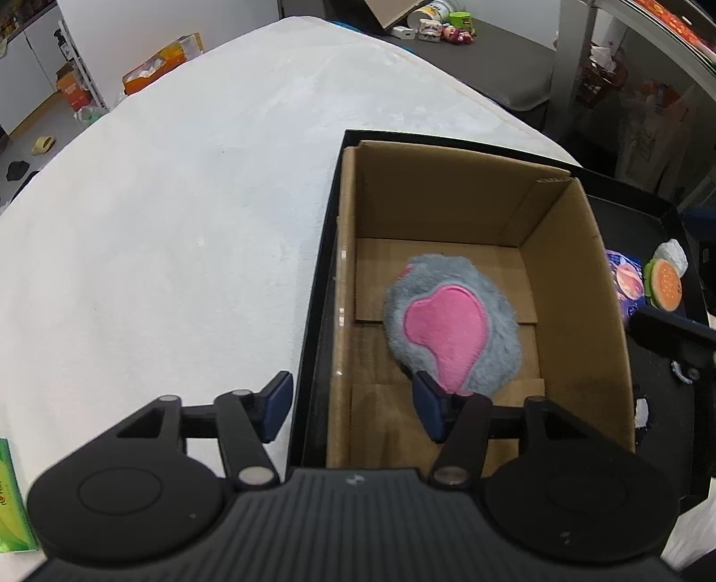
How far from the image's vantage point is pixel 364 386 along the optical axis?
8.31 inches

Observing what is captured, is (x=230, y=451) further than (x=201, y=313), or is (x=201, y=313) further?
(x=201, y=313)

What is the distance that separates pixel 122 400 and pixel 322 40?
0.560 metres

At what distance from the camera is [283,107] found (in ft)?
1.132

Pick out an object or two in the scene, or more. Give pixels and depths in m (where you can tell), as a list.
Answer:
- white table (179, 224): 0.280 m
- open cardboard box (576, 268): 0.178 m
- blue packet (624, 282): 0.228 m
- grey plush toy (452, 332): 0.160 m
- black tray (648, 210)
- green carton (9, 500)

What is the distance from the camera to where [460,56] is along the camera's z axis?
474mm

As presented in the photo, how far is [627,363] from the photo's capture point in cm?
12.8

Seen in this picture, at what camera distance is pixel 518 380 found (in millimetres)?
214

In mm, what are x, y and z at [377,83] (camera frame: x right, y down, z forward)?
(30, -277, 362)

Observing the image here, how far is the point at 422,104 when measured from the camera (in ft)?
1.129

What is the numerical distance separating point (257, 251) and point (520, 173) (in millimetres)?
207

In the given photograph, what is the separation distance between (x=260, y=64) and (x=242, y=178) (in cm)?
25.7

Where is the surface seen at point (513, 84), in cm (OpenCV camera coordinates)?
(27.2, -36.4, 43.0)

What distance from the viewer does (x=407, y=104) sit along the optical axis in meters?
0.343

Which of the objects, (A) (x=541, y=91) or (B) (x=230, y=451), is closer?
(B) (x=230, y=451)

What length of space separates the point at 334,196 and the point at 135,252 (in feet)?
0.652

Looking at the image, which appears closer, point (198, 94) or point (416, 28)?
point (198, 94)

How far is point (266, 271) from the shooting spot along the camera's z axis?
25.7 centimetres
